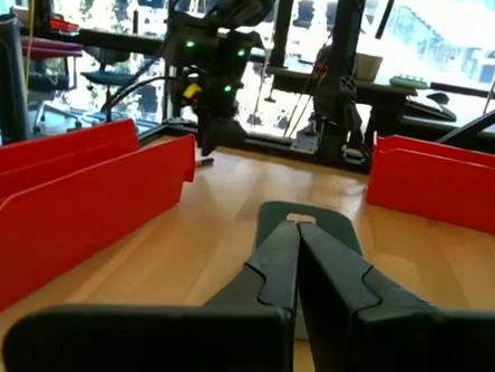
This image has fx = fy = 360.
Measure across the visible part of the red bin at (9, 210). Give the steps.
True span ≈ 14.0 cm
Opposite edges: (19, 143), (87, 256)
Apparent span = √((87 − 19)² + (256 − 143)²) = 132 px
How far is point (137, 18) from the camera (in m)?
3.28
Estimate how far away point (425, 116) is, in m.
1.11
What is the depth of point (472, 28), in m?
2.87
